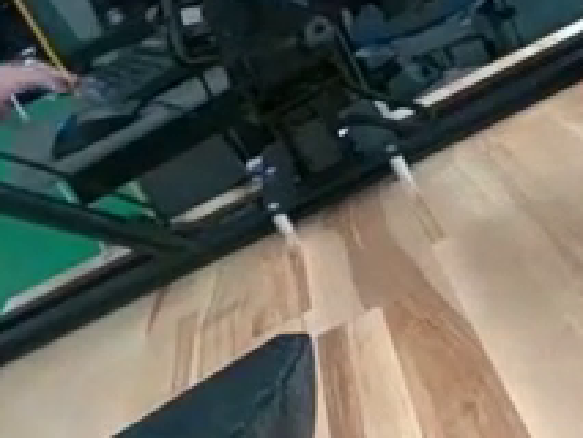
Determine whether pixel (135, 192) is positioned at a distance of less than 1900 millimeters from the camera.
yes
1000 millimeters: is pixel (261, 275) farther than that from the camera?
no
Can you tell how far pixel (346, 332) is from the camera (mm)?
about 542 millimeters
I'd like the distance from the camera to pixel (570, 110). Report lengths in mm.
about 687 millimeters
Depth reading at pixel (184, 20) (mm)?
about 563 millimeters
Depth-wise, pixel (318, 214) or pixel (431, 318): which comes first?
pixel (431, 318)
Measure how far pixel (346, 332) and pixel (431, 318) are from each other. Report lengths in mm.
about 60 millimeters
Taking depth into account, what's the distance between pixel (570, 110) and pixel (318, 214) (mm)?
about 229 millimeters
